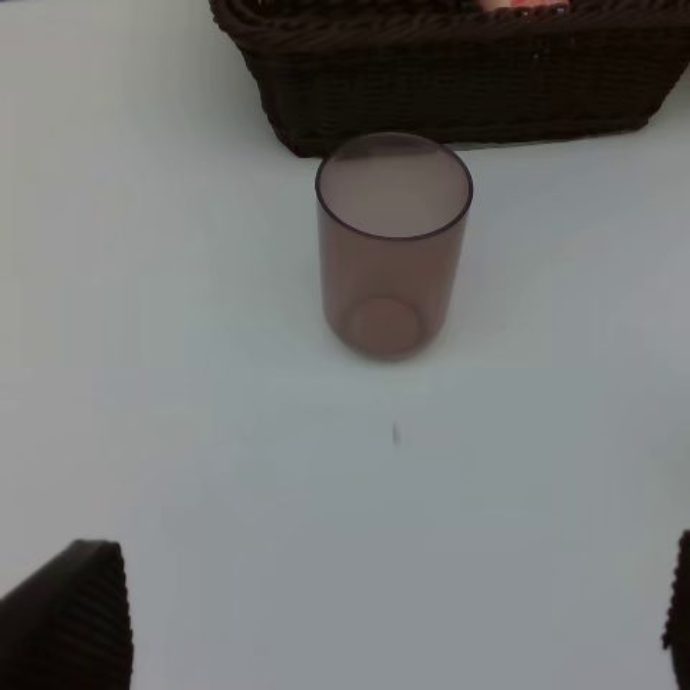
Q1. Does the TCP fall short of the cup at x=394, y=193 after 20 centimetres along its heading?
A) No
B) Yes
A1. B)

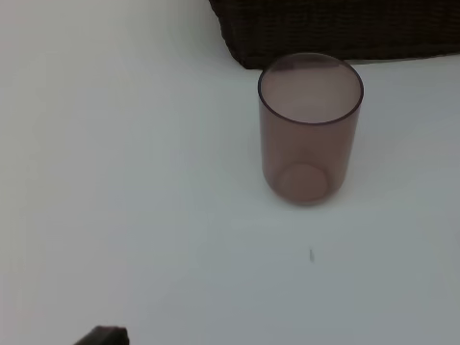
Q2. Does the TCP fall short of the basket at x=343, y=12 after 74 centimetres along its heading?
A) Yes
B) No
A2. B)

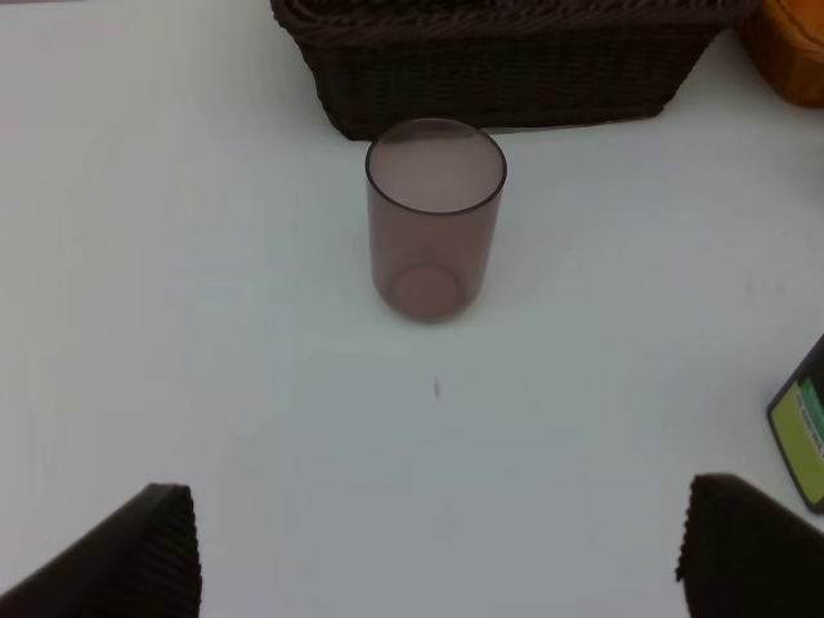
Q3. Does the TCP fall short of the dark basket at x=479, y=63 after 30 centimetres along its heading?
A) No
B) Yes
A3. B)

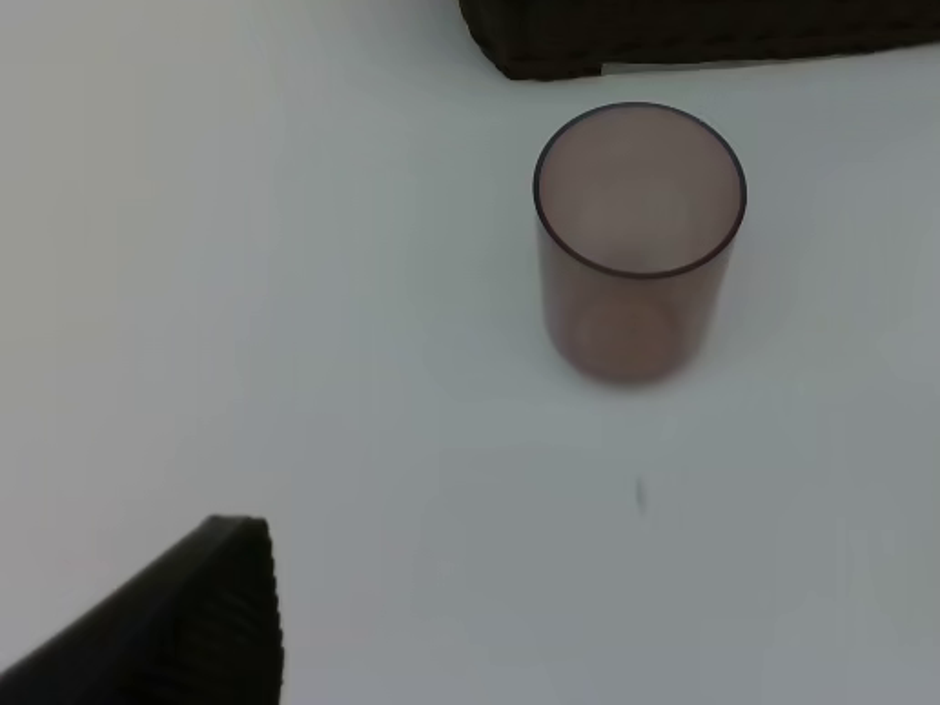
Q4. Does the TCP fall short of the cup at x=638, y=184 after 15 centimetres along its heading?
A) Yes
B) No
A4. A)

